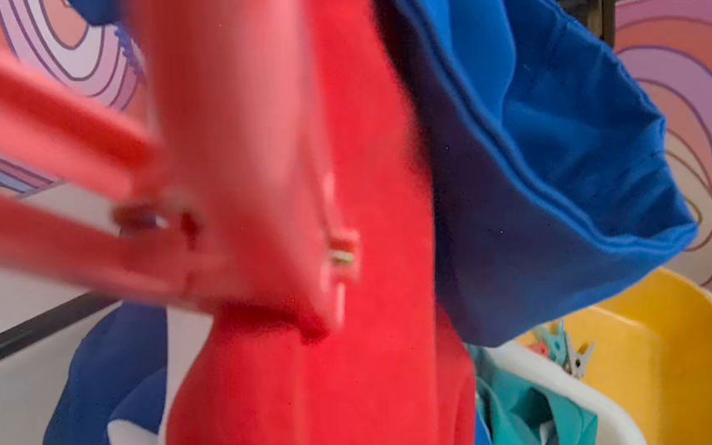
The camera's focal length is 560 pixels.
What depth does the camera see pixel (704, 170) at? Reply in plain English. Measured from the camera, pixel (704, 170) is 28.0in away.
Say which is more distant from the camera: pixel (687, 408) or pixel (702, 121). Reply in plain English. Between pixel (702, 121) and pixel (687, 408), the one that lies farther from the camera is pixel (702, 121).
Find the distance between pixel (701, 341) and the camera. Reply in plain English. The depth at pixel (701, 341) is 21.5in.
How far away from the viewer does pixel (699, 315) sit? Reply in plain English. The distance from the camera to pixel (699, 315) is 22.1in.
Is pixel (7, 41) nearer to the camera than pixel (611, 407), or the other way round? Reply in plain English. Looking at pixel (611, 407) and pixel (7, 41), the camera sits closer to pixel (611, 407).
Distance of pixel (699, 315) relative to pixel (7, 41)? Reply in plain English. A straight line from pixel (7, 41) to pixel (699, 315) would be 28.9in long.
